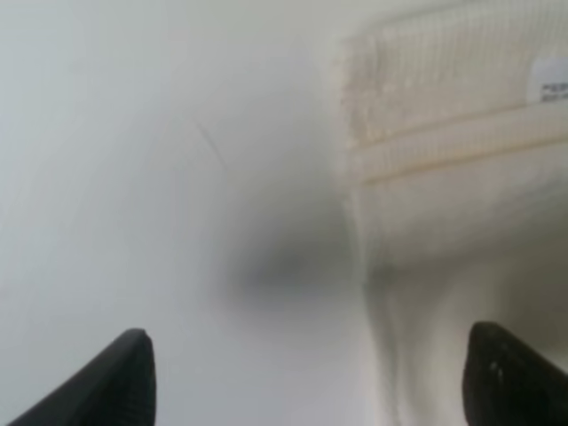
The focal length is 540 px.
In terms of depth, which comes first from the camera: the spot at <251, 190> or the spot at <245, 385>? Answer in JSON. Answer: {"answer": "spot at <251, 190>"}
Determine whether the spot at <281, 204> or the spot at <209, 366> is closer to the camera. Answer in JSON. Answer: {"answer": "spot at <281, 204>"}
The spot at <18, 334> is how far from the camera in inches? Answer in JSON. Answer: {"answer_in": 6.2}
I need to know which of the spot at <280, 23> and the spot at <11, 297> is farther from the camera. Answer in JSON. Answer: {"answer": "spot at <11, 297>"}
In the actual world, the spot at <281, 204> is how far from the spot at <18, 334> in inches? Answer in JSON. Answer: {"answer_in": 3.4}
